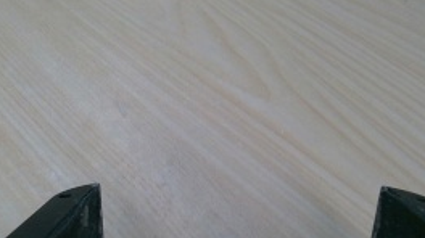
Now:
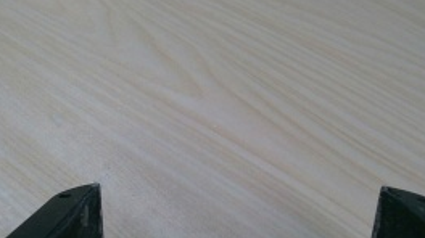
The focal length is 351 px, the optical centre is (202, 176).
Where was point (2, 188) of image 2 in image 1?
[66, 174]
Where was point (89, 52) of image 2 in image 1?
[158, 41]
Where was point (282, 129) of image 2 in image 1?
[353, 142]
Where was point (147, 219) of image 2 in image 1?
[208, 223]
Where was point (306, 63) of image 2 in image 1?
[382, 73]
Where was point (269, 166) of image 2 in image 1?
[337, 180]
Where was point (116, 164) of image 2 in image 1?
[180, 162]
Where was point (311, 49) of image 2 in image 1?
[388, 58]
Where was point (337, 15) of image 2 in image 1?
[418, 23]
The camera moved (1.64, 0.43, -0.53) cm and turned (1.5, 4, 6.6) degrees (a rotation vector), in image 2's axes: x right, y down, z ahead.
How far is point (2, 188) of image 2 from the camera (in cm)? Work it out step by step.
Match in image 1: (66, 174)
Lens distortion: small
Corrected for the turn = (66, 174) rotated by (-1.5, -4, -6.6) degrees = (38, 201)
Parallax in x = 38 − 2 = 36 px
Pixels from centre = 38 − 202 = -164 px
Depth = (focal length × move right − pixels from centre × move ahead) / parallax = (351 × 1.64 − (-164) × (-0.53)) / 36 = (575.64 − 86.92) / 36 = 488.72 / 36 = 13.6 cm
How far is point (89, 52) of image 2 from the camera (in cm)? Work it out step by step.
Match in image 1: (158, 41)
Lens distortion: small
Corrected for the turn = (158, 41) rotated by (-1.5, -4, -6.6) degrees = (119, 57)
Parallax in x = 119 − 89 = 30 px
Pixels from centre = 119 − 202 = -83 px
Depth = (focal length × move right − pixels from centre × move ahead) / parallax = (351 × 1.64 − (-83) × (-0.53)) / 30 = (575.64 − 43.99) / 30 = 531.65 / 30 = 17.7 cm
